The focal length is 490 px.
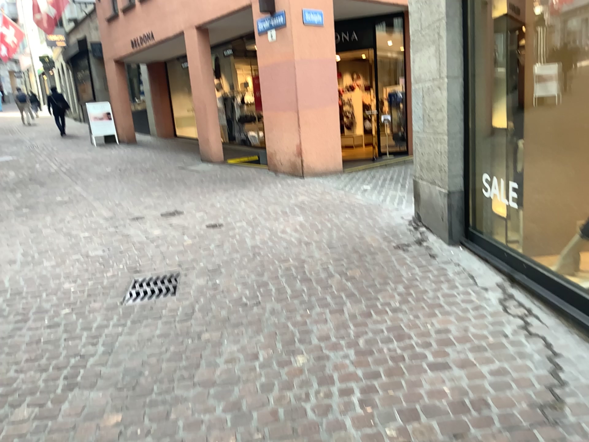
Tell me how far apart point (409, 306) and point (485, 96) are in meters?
1.85

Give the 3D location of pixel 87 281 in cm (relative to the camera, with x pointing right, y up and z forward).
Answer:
(-166, -49, 401)

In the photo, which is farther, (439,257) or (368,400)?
(439,257)

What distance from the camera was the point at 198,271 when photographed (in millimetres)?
4043

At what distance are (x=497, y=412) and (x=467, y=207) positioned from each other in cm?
232

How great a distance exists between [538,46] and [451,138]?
952 mm

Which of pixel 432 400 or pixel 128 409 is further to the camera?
pixel 128 409

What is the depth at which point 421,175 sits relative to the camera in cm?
462

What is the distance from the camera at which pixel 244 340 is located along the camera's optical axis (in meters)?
2.84

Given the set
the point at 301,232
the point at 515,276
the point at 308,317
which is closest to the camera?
the point at 308,317

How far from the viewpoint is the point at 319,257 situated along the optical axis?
4.11m

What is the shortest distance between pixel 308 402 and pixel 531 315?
1454 millimetres

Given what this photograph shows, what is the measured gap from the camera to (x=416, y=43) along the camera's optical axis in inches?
177

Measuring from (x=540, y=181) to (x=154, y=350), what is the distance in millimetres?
3290

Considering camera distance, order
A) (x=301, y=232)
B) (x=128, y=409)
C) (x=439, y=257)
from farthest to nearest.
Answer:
(x=301, y=232)
(x=439, y=257)
(x=128, y=409)

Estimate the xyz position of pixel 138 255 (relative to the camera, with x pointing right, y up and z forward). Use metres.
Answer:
(-1.42, -0.32, 4.59)

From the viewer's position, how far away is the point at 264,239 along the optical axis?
15.5 feet

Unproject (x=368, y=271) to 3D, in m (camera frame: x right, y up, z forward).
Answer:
(0.60, -0.38, 3.73)

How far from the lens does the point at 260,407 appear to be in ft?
7.31

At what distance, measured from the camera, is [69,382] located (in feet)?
8.40

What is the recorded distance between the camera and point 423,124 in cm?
448

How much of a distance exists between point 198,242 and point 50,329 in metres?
1.86
